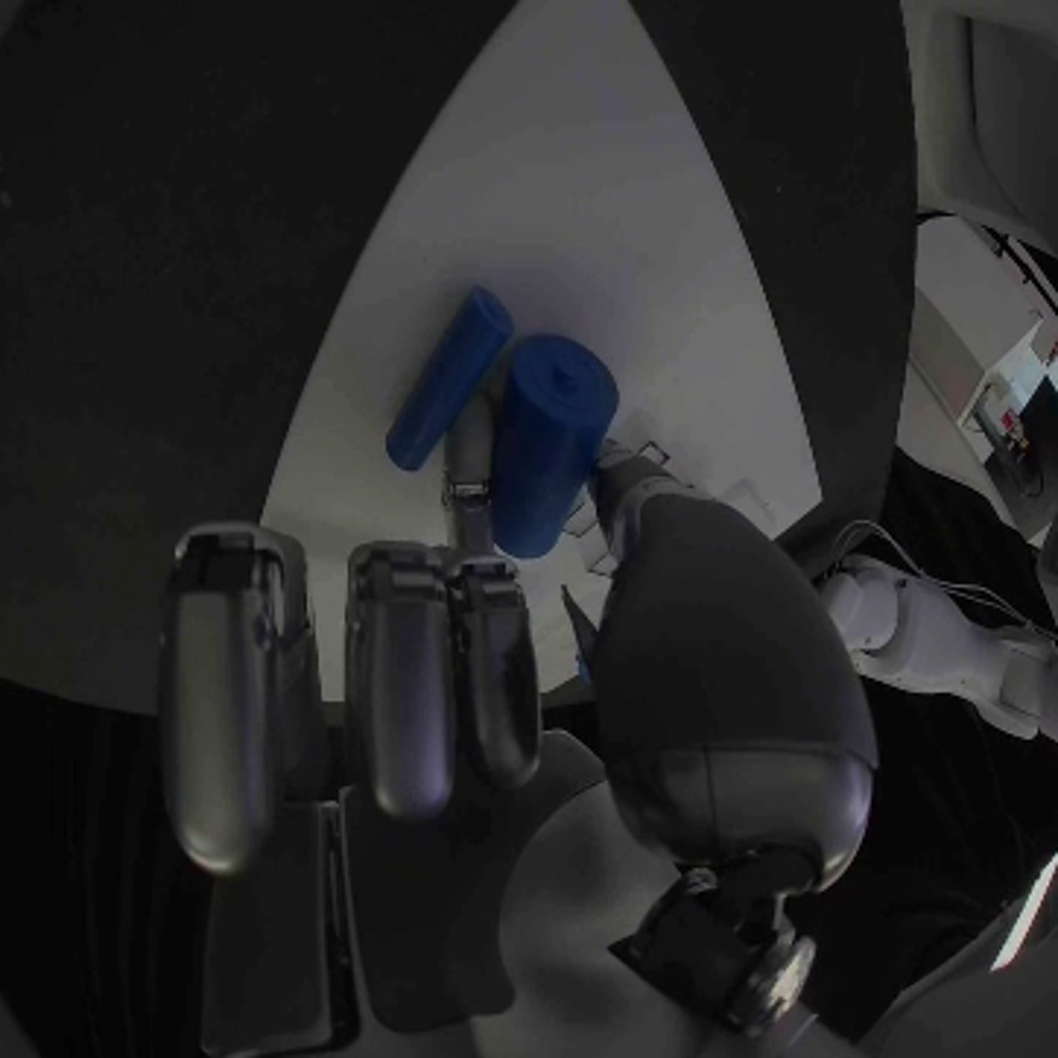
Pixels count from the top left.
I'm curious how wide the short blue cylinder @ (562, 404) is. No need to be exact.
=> Somewhere near 3 centimetres.
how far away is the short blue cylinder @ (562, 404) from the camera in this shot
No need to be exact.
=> Roughly 11 centimetres.
